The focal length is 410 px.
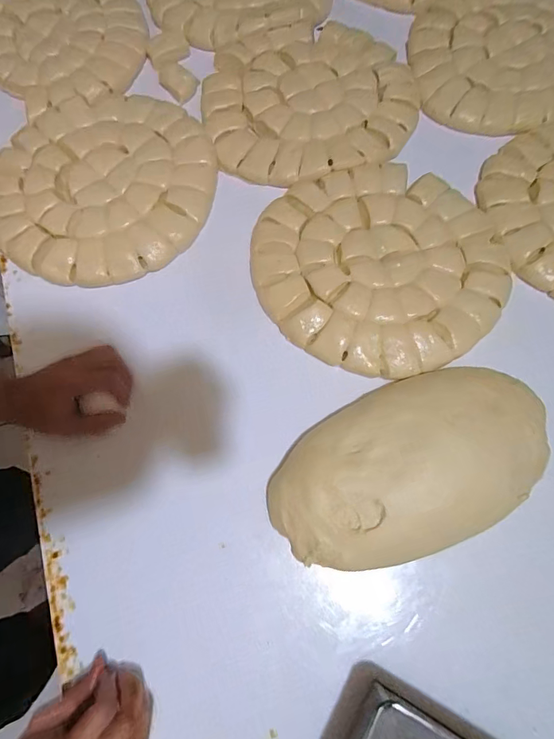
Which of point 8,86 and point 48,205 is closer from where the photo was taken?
point 48,205

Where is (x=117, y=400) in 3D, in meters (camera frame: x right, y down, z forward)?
(-0.187, 0.036, 0.481)

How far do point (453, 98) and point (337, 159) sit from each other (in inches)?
8.55

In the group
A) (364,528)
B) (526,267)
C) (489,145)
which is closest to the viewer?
(364,528)

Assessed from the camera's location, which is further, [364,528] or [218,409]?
[218,409]

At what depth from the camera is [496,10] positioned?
0.663 meters

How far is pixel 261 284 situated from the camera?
0.532m

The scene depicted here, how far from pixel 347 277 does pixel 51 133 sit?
1.577ft

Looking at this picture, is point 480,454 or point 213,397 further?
point 213,397

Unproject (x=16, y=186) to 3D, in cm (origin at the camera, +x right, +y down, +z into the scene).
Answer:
(-36.4, -25.6, 57.5)

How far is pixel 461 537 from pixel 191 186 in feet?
1.786

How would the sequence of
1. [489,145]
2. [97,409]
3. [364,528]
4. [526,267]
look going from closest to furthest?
[364,528] < [97,409] < [526,267] < [489,145]

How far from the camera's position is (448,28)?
65.9cm

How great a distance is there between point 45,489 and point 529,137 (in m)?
0.799

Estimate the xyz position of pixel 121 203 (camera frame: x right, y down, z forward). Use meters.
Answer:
(-0.209, -0.222, 0.553)

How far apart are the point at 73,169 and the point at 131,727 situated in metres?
0.657

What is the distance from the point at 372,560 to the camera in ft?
1.392

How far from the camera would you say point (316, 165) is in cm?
57.1

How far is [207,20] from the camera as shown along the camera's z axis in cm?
64.3

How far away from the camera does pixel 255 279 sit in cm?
53.5

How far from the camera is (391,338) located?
0.500m

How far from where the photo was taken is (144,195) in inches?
21.93

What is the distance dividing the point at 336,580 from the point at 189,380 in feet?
0.944
